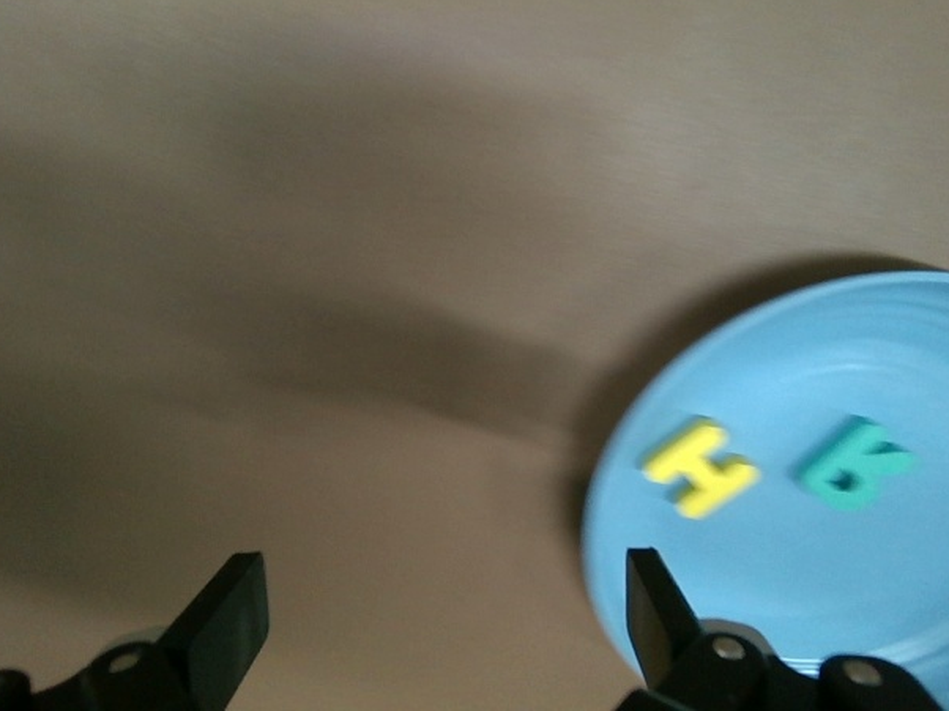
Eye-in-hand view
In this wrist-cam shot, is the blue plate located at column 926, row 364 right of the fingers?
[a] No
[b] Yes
[b]
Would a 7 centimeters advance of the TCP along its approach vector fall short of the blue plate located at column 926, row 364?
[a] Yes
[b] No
[b]
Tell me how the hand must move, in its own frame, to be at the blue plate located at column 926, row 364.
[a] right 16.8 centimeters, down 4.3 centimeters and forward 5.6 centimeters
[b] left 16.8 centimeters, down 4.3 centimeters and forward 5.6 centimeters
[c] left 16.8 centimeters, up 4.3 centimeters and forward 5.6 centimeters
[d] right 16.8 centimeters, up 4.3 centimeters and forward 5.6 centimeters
[d]
